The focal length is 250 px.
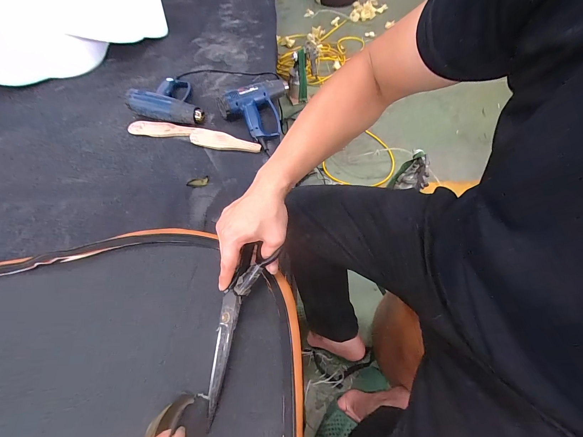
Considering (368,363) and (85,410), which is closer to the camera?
(85,410)

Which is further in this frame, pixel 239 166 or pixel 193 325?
pixel 239 166

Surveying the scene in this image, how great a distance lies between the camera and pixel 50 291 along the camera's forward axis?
1.248 feet

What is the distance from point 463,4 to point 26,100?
1.38 metres

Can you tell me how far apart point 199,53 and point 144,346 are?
3.791 feet

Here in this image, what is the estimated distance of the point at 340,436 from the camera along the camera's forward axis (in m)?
0.64

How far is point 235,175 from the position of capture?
0.70 m

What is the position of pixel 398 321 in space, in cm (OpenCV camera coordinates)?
(22.4, 21.7, 53.1)

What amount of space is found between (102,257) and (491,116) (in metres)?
1.59

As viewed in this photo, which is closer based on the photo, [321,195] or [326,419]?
[321,195]

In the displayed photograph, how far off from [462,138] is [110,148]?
1.49 m

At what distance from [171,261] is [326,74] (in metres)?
1.53

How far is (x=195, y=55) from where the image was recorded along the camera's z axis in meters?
1.10

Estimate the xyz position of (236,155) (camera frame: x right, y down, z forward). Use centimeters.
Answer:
(-15.9, -18.3, 73.5)

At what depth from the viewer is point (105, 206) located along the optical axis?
2.206 ft

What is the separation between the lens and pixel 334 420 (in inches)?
26.03

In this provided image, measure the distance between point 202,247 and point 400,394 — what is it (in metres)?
0.55

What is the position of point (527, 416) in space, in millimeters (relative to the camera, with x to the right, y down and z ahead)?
(251, 211, 270)

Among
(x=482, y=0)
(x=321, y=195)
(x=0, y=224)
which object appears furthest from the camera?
(x=0, y=224)

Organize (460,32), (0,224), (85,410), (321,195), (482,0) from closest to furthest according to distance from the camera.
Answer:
(482,0)
(460,32)
(85,410)
(321,195)
(0,224)

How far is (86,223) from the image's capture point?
0.65 metres

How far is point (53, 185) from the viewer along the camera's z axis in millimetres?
700

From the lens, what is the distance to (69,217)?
0.66m
